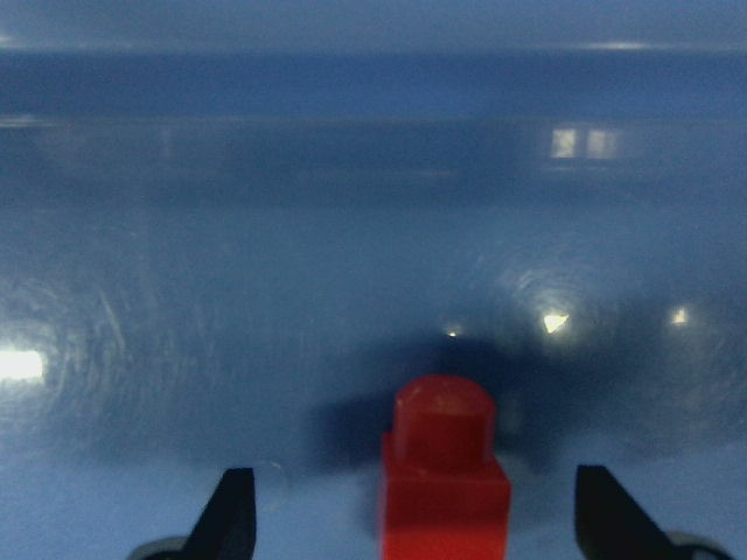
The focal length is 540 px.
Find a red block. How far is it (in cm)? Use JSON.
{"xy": [447, 489], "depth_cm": 13.8}
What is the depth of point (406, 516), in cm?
13.9
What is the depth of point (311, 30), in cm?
12.7
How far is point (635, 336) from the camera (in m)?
0.165
